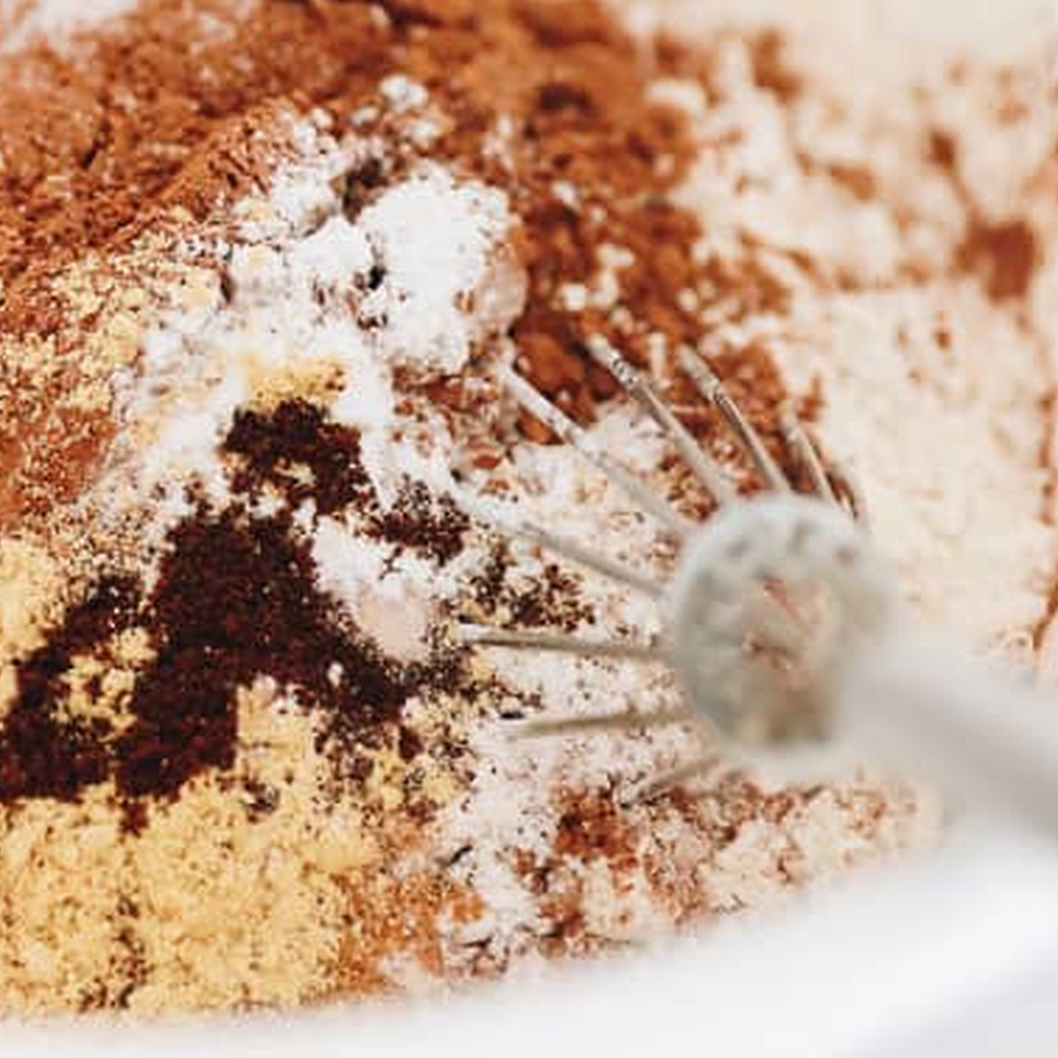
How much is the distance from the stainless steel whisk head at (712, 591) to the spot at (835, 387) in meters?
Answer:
0.060 m or so.
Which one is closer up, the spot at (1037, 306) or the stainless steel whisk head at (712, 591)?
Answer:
The stainless steel whisk head at (712, 591), by the look of it.
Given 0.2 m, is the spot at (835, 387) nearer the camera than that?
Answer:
No
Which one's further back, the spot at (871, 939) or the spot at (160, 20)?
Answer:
The spot at (160, 20) lies farther out.
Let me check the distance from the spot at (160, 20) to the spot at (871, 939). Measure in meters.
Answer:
About 0.135 m apart.
